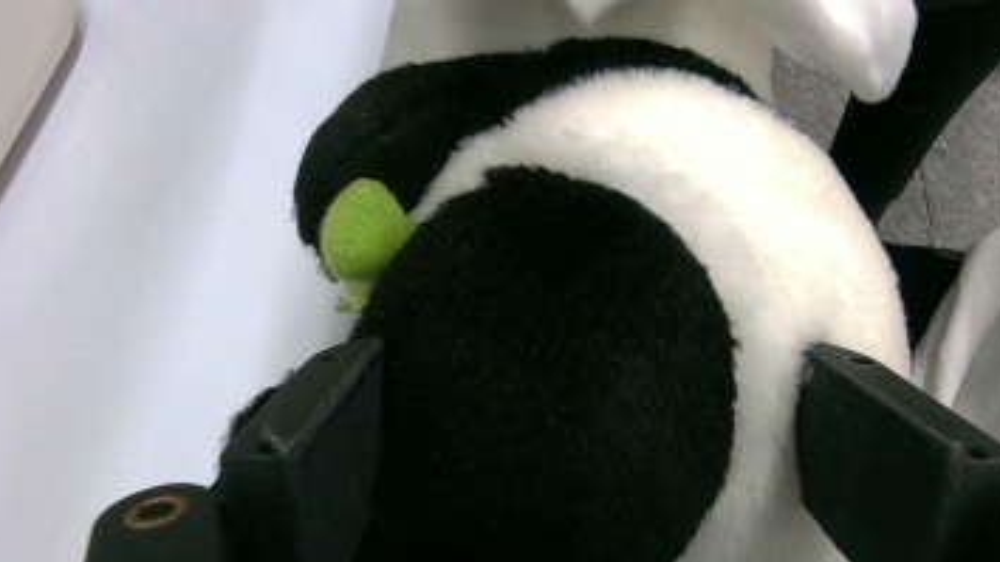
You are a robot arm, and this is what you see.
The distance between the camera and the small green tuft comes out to 9.0 centimeters.
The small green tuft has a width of 1.2 centimeters.
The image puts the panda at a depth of 8.7 centimeters.
